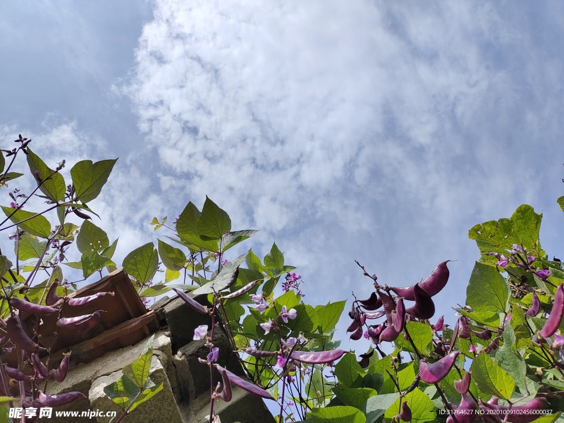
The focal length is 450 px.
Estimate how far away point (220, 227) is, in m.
0.682
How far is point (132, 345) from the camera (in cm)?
69.5
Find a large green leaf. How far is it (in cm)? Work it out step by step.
Pixel: (509, 233)
Endpoints: (470, 238), (540, 227)
Span in pixels = sqrt((540 - 470)**2 + (238 - 227)**2) = 71 px
Real span ~ 11.5 cm
Distance from the camera = focal length * real span / span in pixels = 450 * 11.5 / 71 = 72.9 cm
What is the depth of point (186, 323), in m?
0.682
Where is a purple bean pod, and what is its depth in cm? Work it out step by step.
Pixel: (244, 384)
Endpoints: (214, 365), (275, 400)
Span in pixels = sqrt((275 - 214)**2 + (400 - 365)**2) = 70 px
Real span ~ 7.5 cm
Distance from the camera = focal length * real span / span in pixels = 450 * 7.5 / 70 = 48.2 cm
